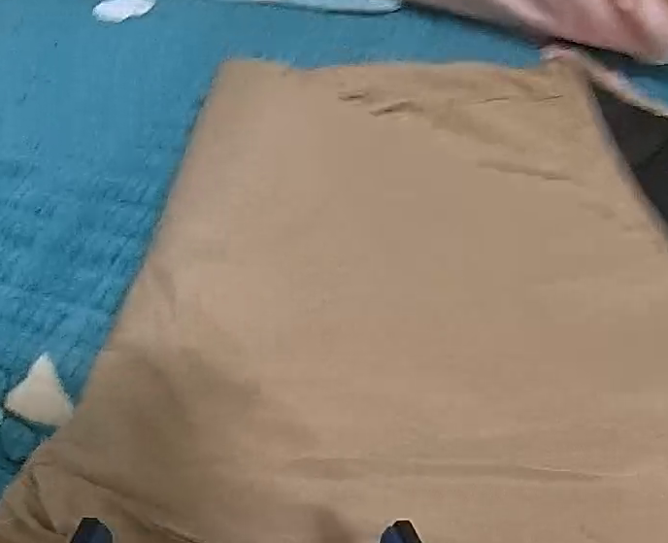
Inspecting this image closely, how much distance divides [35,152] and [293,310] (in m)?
0.185

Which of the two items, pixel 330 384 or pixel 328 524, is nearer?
pixel 328 524

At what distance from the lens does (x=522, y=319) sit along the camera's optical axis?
0.665 ft

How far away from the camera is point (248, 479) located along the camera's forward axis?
15.1 centimetres

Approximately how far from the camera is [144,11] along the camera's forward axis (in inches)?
14.49

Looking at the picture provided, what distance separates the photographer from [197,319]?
0.595 ft

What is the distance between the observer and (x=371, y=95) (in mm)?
271

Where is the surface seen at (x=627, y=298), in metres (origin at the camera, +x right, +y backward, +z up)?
(0.116, -0.215, -0.006)

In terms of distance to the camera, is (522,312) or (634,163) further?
(634,163)

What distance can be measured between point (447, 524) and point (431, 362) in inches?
2.05

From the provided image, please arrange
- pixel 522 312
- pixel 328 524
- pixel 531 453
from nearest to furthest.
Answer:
1. pixel 328 524
2. pixel 531 453
3. pixel 522 312

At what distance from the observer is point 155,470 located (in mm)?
148

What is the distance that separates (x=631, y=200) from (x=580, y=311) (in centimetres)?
7.5

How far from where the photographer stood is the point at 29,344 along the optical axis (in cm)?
21.1

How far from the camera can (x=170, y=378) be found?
0.546 ft

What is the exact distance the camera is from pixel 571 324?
20.4cm

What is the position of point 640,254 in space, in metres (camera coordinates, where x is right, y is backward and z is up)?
(0.129, -0.228, 0.012)

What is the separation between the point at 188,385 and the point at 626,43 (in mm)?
334

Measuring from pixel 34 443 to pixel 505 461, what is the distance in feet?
0.521

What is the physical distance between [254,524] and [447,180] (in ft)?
0.507

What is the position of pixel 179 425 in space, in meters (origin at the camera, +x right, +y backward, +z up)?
(-0.043, -0.157, -0.042)

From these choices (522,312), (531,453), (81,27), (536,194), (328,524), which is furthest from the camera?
(81,27)

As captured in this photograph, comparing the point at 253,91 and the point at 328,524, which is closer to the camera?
the point at 328,524
